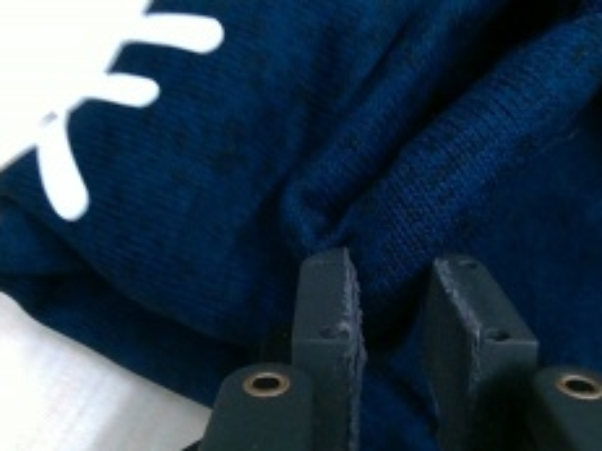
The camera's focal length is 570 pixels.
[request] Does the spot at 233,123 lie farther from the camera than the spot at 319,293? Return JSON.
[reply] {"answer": true}
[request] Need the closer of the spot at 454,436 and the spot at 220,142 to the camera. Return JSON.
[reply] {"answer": "spot at 454,436"}
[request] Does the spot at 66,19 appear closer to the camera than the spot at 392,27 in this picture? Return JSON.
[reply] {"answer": false}
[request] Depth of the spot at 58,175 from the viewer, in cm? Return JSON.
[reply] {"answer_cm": 13.0}
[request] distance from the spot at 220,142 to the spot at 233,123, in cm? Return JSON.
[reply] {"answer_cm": 0.5}
